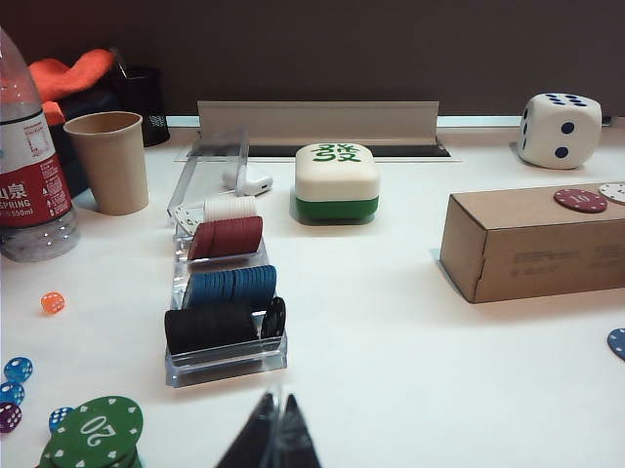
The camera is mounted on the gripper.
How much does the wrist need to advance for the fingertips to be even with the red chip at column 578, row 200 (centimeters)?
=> 26.0
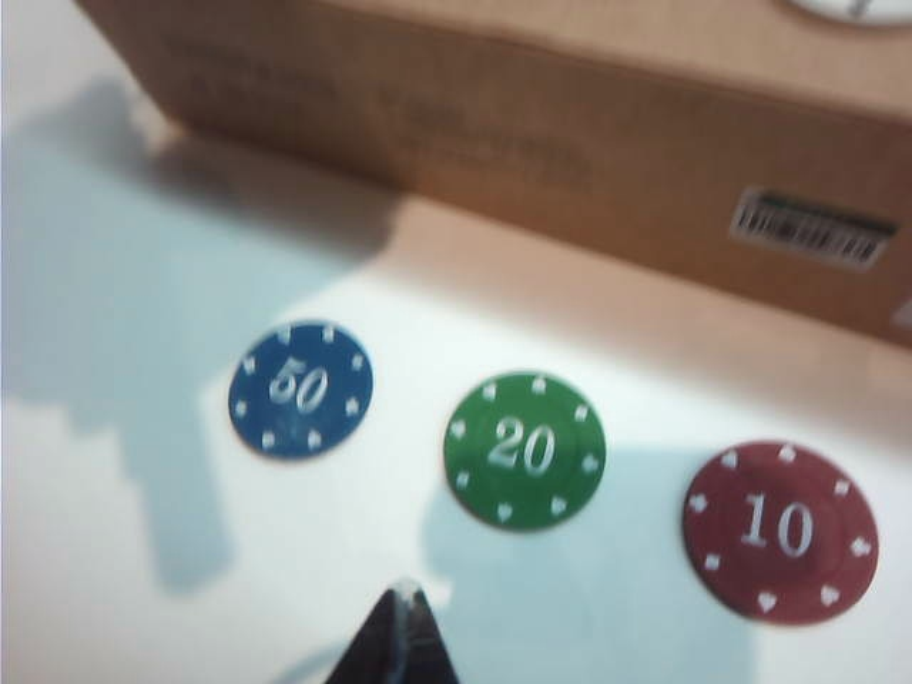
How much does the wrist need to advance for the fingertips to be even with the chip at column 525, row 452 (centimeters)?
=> 5.5
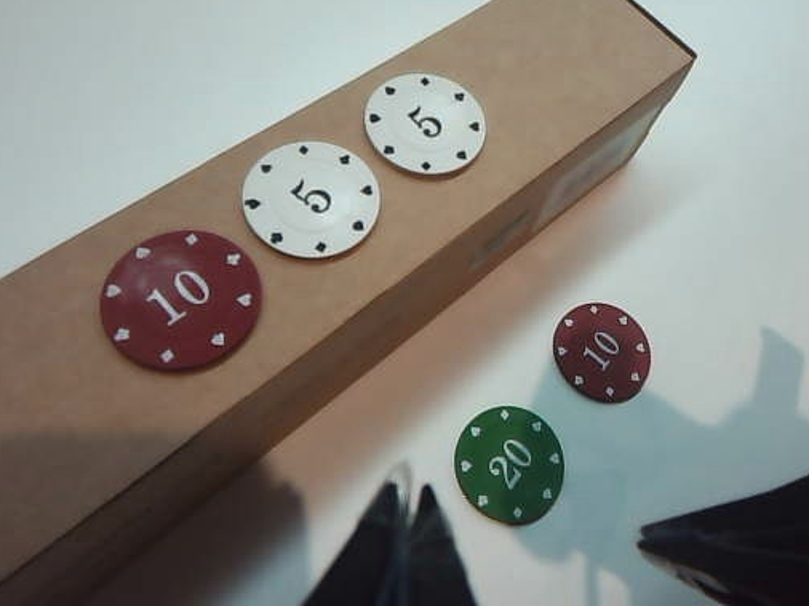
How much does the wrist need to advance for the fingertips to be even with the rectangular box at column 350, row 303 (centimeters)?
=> 9.9
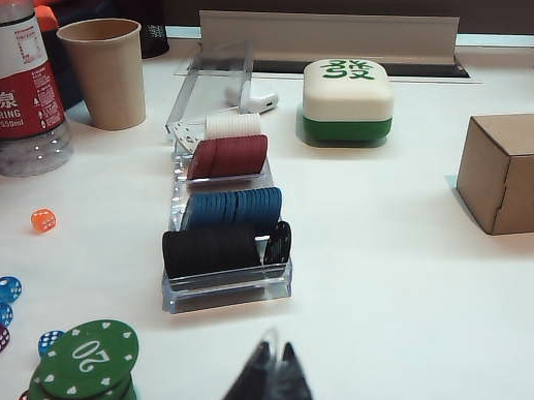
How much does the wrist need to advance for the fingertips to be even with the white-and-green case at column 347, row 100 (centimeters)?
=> 33.9
